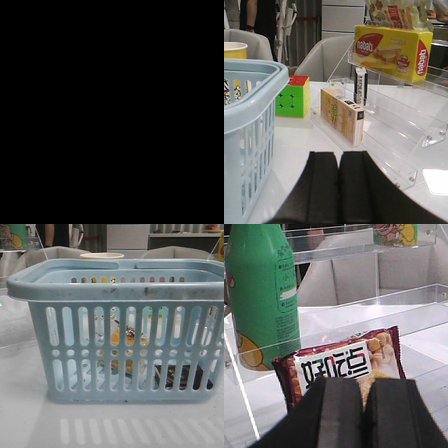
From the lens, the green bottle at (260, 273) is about 35.9 cm away.
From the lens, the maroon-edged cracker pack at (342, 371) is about 37.7 cm away.
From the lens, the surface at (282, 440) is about 7.9 cm away.
